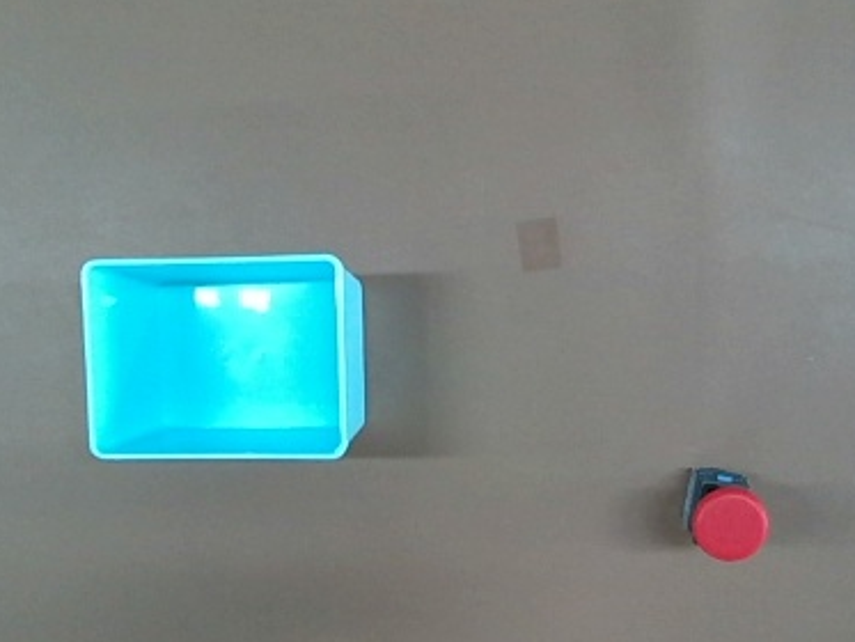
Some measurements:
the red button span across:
4 centimetres
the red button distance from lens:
46 centimetres
